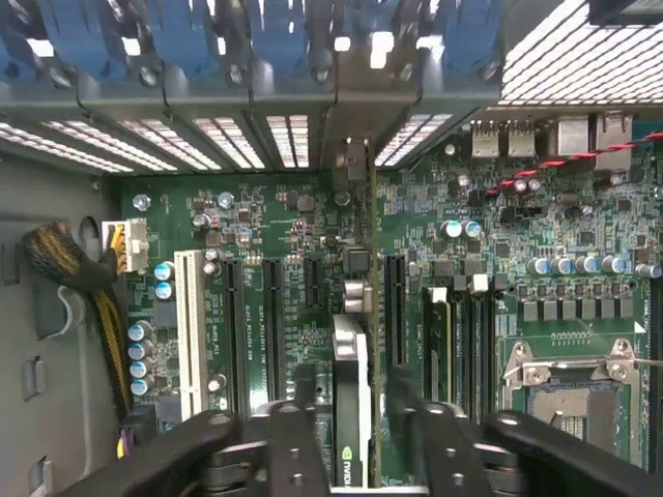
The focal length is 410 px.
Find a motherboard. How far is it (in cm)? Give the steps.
Location: (510, 295)
Edges: (131, 322), (650, 295)
Size in the image = sqrt((650 - 131)^2 + (322 - 295)^2) = 520 px
Physical size: about 27.1 cm
Depth = focal length * physical size / size in the image = 410 * 27.1 / 520 = 21.4 cm
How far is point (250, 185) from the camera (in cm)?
20.4
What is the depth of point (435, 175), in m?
0.208
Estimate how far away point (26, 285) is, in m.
0.144
